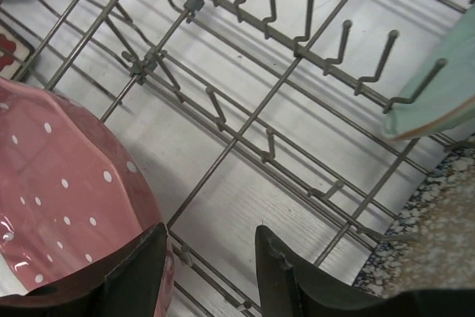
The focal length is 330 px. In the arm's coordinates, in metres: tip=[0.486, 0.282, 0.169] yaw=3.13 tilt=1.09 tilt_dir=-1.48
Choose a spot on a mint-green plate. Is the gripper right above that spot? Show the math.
Mint-green plate: at (468, 47)
Spot straight below the gripper: (246, 244)
Gap right in the image ≈ 0.146 m
Gap up in the image ≈ 0.115 m
Image right, in the arm's axes = (cos(yaw), sin(yaw)) = (cos(3.13), sin(3.13)) = (-1.000, 0.012)
Image up, in the arm's axes = (-sin(yaw), cos(yaw)) = (-0.012, -1.000)
Move = gap right · image right + gap up · image up = 0.146 · (-1.000, 0.012) + 0.115 · (-0.012, -1.000) = (-0.147, -0.113) m
New position = tip + move = (0.486, 0.282) + (-0.147, -0.113) = (0.339, 0.169) m
Distance to move = √((-0.147)² + (-0.113)²) = 0.185 m
Lined up (within 0.02 m)? 0.185 ≥ 0.02, so no
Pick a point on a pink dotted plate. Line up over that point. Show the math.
Pink dotted plate: at (62, 196)
Spot straight below the gripper: (246, 244)
Gap right in the image ≈ -0.107 m
Gap up in the image ≈ 0.026 m
Image right, in the arm's axes = (cos(yaw), sin(yaw)) = (cos(3.13), sin(3.13)) = (-1.000, 0.012)
Image up, in the arm's axes = (-sin(yaw), cos(yaw)) = (-0.012, -1.000)
Move = gap right · image right + gap up · image up = -0.107 · (-1.000, 0.012) + 0.026 · (-0.012, -1.000) = (0.107, -0.027) m
New position = tip + move = (0.486, 0.282) + (0.107, -0.027) = (0.593, 0.255) m
Distance to move = √(0.107² + (-0.027)²) = 0.110 m
Lined up to begin with (within 0.02 m)? 0.110 ≥ 0.02, so no
